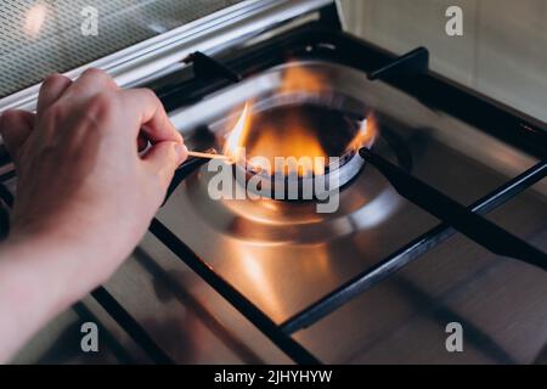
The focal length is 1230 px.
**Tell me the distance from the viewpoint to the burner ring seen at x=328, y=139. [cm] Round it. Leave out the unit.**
78

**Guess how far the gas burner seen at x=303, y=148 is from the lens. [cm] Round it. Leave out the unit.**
77

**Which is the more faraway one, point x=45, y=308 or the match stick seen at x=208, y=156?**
match stick seen at x=208, y=156

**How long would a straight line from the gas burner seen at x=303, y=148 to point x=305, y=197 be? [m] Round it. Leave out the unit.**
0.05

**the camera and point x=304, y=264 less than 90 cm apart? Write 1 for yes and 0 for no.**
1

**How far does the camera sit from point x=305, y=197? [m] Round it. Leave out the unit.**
0.74

